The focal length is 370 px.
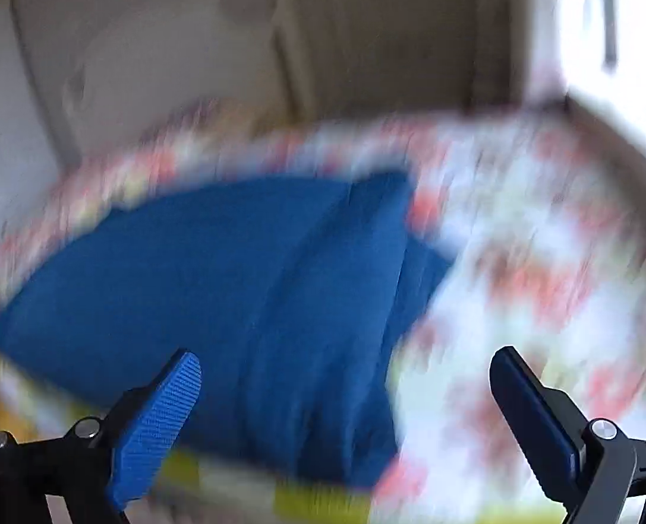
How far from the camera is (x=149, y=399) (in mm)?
84

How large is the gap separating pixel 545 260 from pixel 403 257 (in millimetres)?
131

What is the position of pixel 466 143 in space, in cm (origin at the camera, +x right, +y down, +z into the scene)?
(21.7, -18.0, 50.6)

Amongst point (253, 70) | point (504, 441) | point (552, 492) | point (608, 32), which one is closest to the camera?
point (552, 492)

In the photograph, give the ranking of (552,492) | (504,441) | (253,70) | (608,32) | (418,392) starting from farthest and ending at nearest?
(253,70) > (608,32) > (418,392) > (504,441) > (552,492)

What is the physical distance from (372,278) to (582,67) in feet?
2.005

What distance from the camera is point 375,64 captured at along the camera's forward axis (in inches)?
46.33

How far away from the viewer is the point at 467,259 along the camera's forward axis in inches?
12.30

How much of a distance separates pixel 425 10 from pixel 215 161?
0.903 metres

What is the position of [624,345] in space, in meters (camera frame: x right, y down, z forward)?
(0.216, 0.063, 0.194)

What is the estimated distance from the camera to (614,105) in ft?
1.227

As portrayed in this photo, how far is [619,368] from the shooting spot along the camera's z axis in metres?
0.183

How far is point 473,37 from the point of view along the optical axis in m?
1.005

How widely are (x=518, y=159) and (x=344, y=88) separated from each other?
3.249 ft

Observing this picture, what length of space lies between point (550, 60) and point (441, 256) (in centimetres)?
42.3

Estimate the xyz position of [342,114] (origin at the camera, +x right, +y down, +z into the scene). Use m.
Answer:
(0.069, -0.568, 1.333)

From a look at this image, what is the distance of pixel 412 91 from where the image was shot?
1.198 m

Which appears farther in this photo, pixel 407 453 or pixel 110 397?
pixel 110 397

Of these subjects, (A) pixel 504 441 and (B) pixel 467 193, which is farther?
(B) pixel 467 193

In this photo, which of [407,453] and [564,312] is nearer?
[407,453]

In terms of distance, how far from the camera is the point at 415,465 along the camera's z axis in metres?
0.186

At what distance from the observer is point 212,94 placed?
55.16 inches

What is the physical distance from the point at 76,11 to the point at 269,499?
2.290 meters
